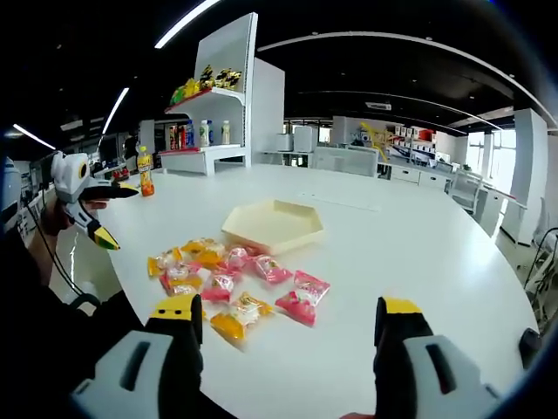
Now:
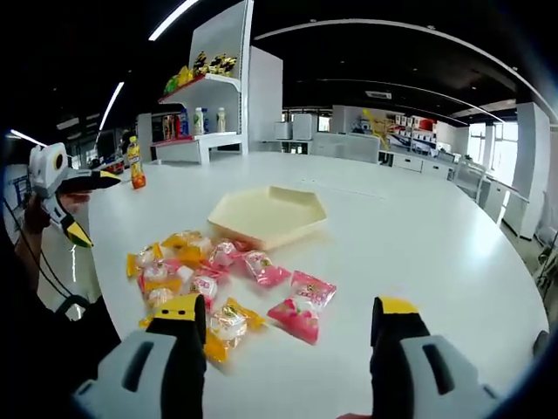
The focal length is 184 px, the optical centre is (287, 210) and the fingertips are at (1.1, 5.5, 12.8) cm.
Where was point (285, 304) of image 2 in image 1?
[289, 295]
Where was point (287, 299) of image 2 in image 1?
[290, 292]
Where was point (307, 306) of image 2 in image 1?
[306, 297]
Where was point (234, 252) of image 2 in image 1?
[246, 256]
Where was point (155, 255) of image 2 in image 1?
[176, 257]
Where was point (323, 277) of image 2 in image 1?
[320, 276]
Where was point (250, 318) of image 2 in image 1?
[262, 306]
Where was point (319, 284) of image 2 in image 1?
[316, 282]
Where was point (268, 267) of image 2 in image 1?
[274, 268]
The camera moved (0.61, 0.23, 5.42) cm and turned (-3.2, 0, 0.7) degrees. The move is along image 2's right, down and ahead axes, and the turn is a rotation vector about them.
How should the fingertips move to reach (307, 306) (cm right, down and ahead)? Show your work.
Match in image 1: (306, 297)
Lens distortion: too large to triangulate
Depth by eye: about 15.6 cm
Right of the camera: about 1.9 cm
Down from the camera: about 9.1 cm
Offset = (right, down, depth) - fingertips = (1.9, 9.1, 15.6) - (1.1, 5.5, 12.8) = (0.8, 3.6, 2.8) cm
Would the fingertips close on that exact spot? no
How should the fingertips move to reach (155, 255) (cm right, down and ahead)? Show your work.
Match in image 1: (176, 257)
Lens distortion: too large to triangulate
Depth by eye: about 21.2 cm
Right of the camera: about -19.2 cm
Down from the camera: about 6.6 cm
Offset = (right, down, depth) - fingertips = (-19.2, 6.6, 21.2) - (1.1, 5.5, 12.8) = (-20.3, 1.1, 8.4) cm
Would the fingertips close on that exact spot? no
